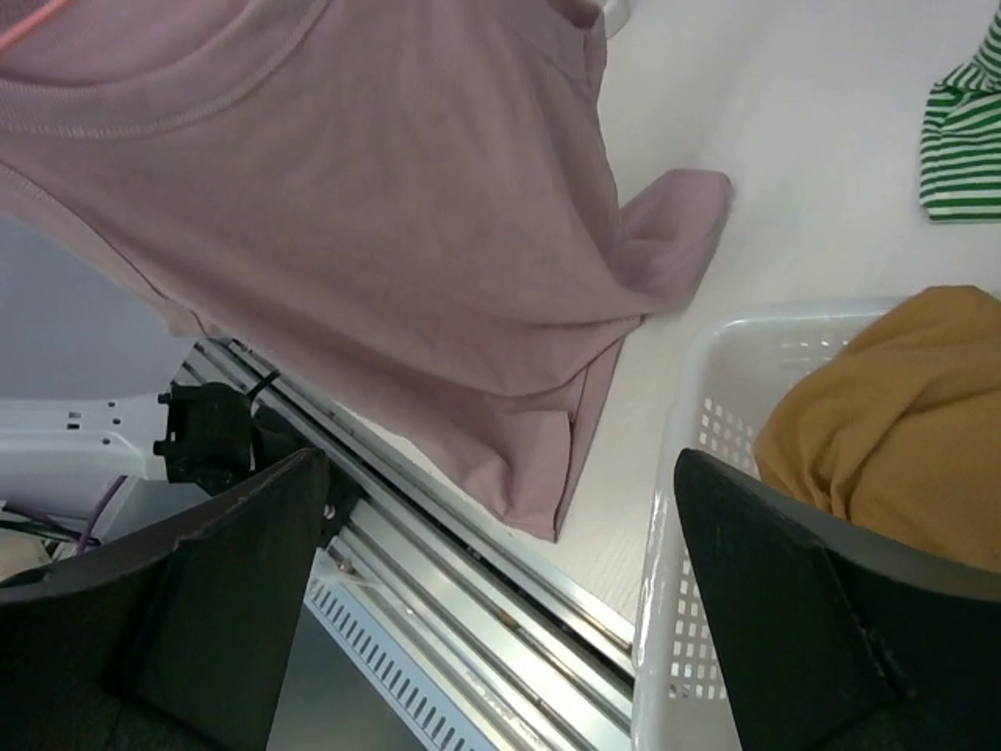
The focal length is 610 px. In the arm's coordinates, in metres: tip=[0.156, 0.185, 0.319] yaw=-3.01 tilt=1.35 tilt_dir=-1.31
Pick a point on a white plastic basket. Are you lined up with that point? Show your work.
White plastic basket: pixel (745, 360)
Spot straight below the gripper: (750, 590)
Offset right in the image: about 0.033 m
Offset up in the image: about 0.118 m
Image right, in the arm's axes = (cos(yaw), sin(yaw)) = (cos(-3.01), sin(-3.01)) = (-0.991, -0.131)
Image up, in the arm's axes = (-sin(yaw), cos(yaw)) = (0.131, -0.991)
Move = offset right * image right + offset up * image up = 0.033 * (-0.991, -0.131) + 0.118 * (0.131, -0.991) = (-0.017, -0.121) m
Goal = tip + move = (0.156, 0.185) + (-0.017, -0.121) = (0.139, 0.064) m
Distance to move = sqrt((-0.017)^2 + (-0.121)^2) = 0.122 m
Lined up (within 0.02 m)? 0.122 >= 0.02, so no
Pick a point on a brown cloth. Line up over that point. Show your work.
Brown cloth: pixel (884, 441)
Spot straight below the gripper: (750, 590)
Offset right in the image: about 0.088 m
Offset up in the image: about 0.042 m
Image right, in the arm's axes = (cos(yaw), sin(yaw)) = (cos(-3.01), sin(-3.01)) = (-0.991, -0.131)
Image up, in the arm's axes = (-sin(yaw), cos(yaw)) = (0.131, -0.991)
Move = offset right * image right + offset up * image up = 0.088 * (-0.991, -0.131) + 0.042 * (0.131, -0.991) = (-0.082, -0.053) m
Goal = tip + move = (0.156, 0.185) + (-0.082, -0.053) = (0.074, 0.132) m
Distance to move = sqrt((-0.082)^2 + (-0.053)^2) = 0.098 m
Lined up before moving (within 0.02 m)? 0.098 >= 0.02, so no
